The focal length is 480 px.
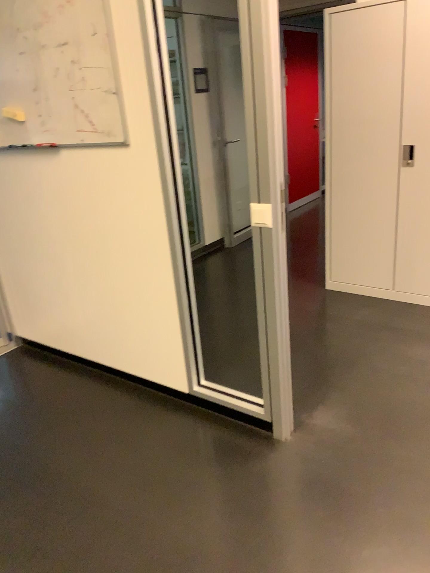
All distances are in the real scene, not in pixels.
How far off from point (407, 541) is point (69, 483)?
130cm

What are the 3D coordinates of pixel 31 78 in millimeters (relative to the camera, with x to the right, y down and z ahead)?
(-855, -945, 2236)

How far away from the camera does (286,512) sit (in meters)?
1.73

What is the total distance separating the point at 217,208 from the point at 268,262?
10.3ft

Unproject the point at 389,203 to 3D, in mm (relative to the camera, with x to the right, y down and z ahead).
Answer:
(1162, -506, 3160)

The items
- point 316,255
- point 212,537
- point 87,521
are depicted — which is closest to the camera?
point 212,537

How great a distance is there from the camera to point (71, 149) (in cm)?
230

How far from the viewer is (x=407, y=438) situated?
205 centimetres

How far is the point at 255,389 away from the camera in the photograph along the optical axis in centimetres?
241

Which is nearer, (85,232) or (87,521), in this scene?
(87,521)

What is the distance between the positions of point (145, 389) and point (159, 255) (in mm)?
813

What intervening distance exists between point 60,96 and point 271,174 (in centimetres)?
109

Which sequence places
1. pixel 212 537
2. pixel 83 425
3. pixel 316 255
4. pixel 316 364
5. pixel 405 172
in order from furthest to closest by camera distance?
pixel 316 255 > pixel 405 172 > pixel 316 364 > pixel 83 425 > pixel 212 537

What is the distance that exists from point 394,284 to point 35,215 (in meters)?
2.38

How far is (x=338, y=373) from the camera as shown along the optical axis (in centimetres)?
255

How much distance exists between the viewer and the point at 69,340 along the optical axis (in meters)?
2.85

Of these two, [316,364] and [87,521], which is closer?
[87,521]

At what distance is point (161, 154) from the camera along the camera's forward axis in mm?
2004

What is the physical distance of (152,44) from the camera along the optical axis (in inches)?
72.6

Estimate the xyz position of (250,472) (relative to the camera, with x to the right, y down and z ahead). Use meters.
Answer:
(0.15, 0.78, 1.94)

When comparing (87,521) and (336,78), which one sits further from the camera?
(336,78)

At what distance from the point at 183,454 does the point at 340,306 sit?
1714 mm

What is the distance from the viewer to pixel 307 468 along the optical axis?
1933mm
